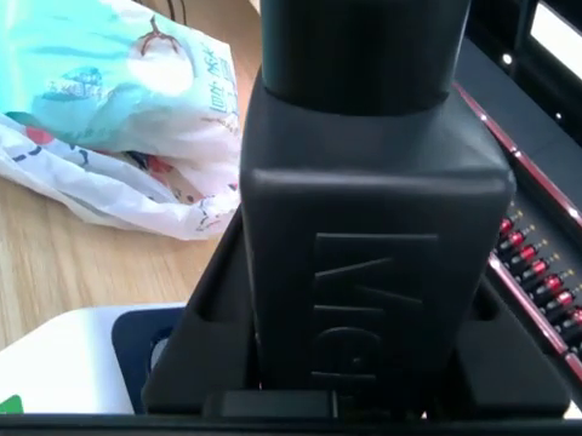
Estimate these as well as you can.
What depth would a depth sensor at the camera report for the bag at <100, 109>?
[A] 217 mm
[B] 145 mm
[A] 217 mm
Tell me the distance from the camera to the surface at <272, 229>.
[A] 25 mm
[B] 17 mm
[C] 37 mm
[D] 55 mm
[D] 55 mm
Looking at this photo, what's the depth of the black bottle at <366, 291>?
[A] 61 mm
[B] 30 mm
[A] 61 mm
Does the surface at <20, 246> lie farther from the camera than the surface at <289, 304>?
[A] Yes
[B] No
[A] Yes
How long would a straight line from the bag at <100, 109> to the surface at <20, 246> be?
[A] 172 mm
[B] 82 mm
[B] 82 mm
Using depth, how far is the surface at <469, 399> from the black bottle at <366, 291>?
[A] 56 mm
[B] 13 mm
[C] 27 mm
[C] 27 mm
